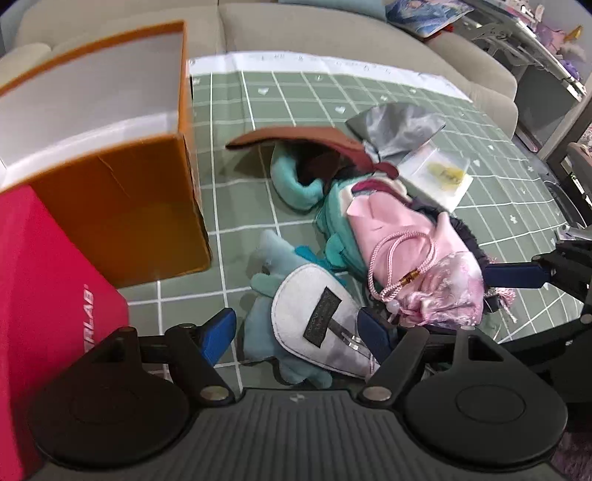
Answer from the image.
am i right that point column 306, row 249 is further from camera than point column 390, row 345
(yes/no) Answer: Yes.
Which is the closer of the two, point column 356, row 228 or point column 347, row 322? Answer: point column 347, row 322
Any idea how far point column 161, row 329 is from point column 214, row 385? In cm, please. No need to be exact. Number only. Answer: 13
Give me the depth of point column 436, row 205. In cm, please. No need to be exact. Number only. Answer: 24
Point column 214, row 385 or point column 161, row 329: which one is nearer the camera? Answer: point column 214, row 385
